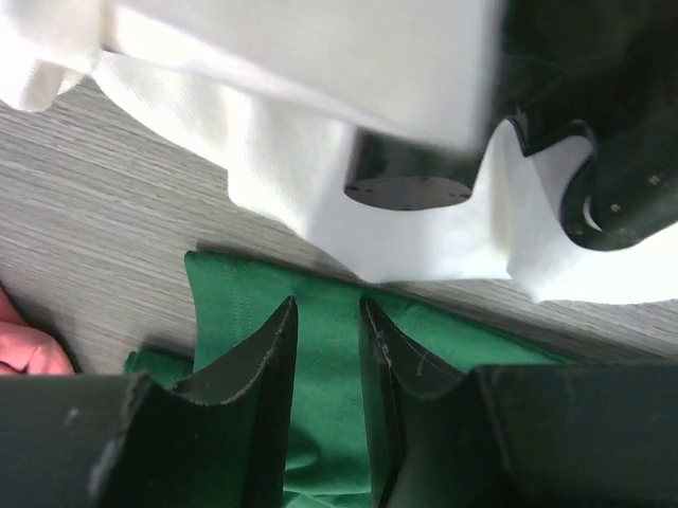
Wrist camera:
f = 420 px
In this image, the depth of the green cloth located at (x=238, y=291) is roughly 0.157 metres.
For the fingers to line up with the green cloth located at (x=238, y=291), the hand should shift 0.035 metres to the left.
